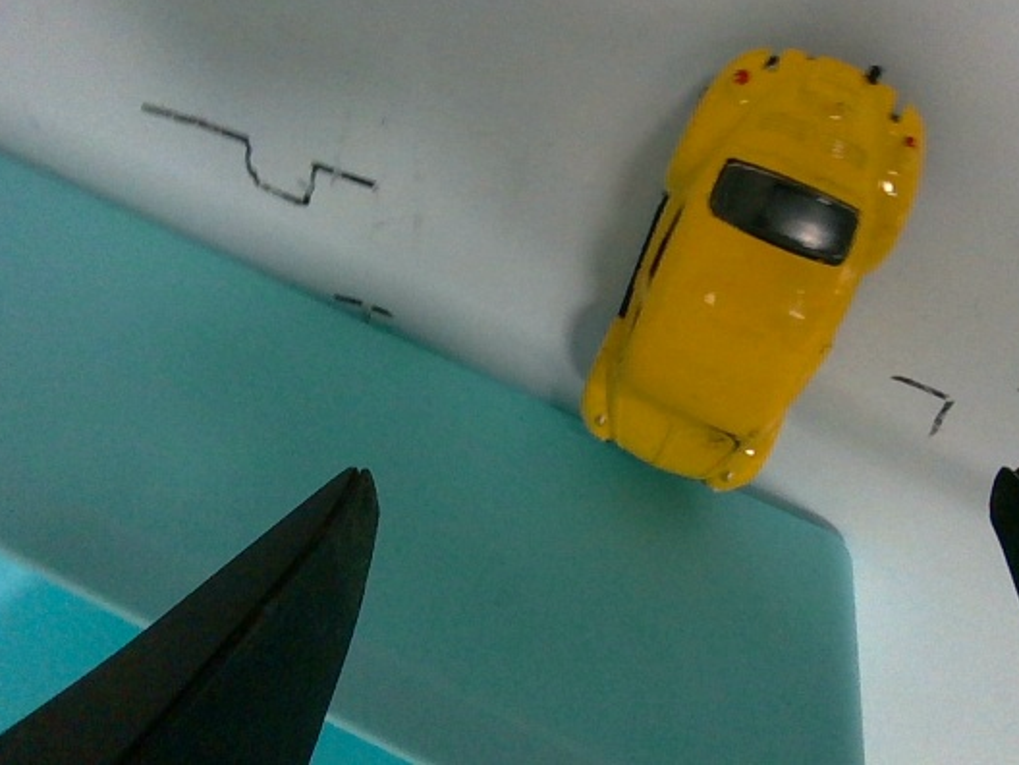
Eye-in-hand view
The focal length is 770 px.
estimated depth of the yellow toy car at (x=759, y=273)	14 centimetres
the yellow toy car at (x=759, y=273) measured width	4 centimetres
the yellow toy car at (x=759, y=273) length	10 centimetres
